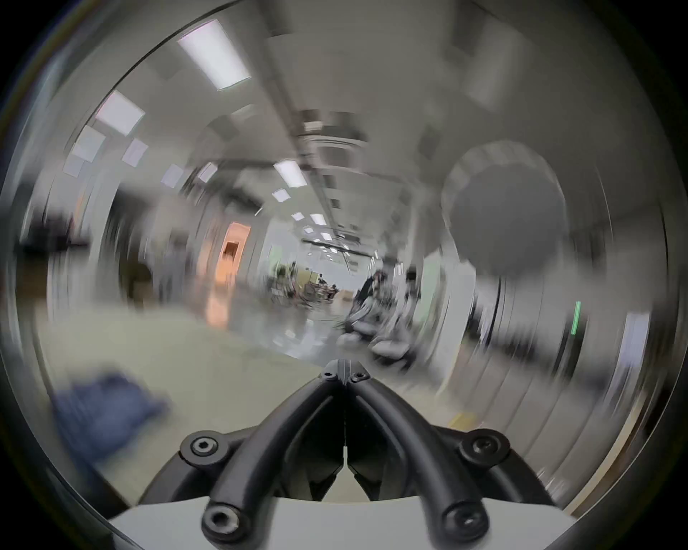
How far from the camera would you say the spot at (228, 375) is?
Looks like 66.8 centimeters.
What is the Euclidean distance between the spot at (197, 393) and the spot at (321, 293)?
My estimate is 500.9 centimeters.
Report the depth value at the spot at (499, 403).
Around 58.8 centimeters.
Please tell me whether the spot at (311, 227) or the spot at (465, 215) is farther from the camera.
The spot at (311, 227) is further away.
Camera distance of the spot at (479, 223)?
About 107.1 centimeters from the camera.
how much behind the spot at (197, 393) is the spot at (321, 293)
500.6 centimeters, approximately.
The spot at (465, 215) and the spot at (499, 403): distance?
Looks like 107.2 centimeters.
